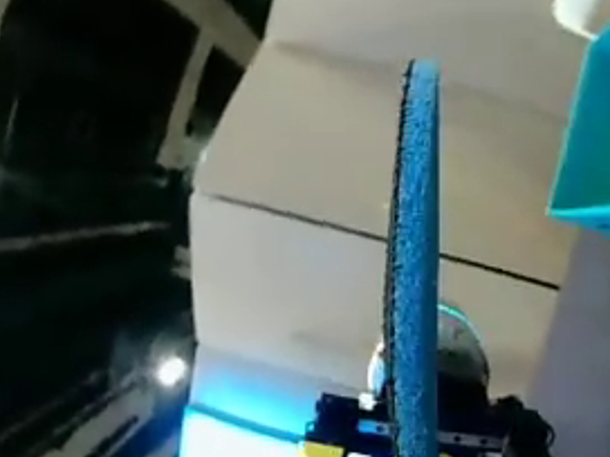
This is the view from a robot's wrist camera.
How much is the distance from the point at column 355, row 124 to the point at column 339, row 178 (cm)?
Straight line: 23.4 centimetres.
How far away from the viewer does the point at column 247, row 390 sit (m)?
Roughly 2.106 metres.
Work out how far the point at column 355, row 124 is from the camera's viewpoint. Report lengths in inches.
About 70.3 inches from the camera.
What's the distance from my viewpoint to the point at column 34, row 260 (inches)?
The point at column 34, row 260 sits about 142.4 inches away.
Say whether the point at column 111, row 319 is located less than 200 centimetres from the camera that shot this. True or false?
false
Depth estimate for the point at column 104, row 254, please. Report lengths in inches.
Estimated at 177.0 inches.
